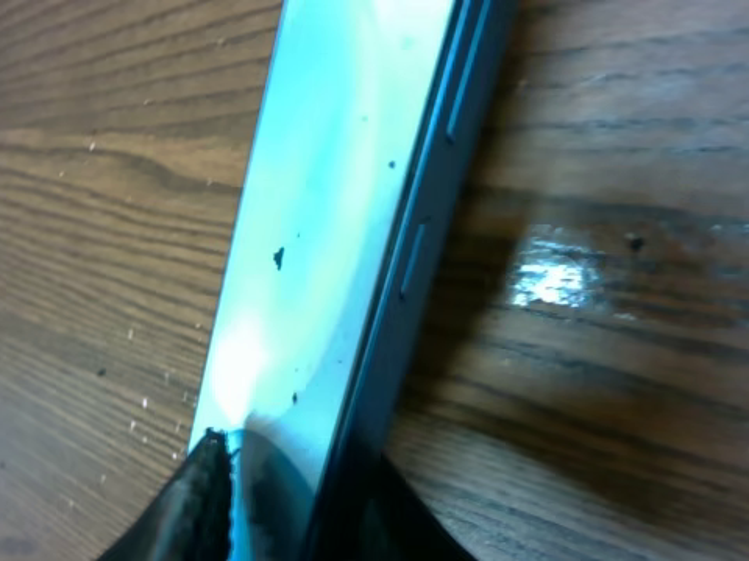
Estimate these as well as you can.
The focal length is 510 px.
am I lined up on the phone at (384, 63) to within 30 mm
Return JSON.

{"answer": false}

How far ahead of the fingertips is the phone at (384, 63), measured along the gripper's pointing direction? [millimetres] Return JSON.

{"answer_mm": 13}

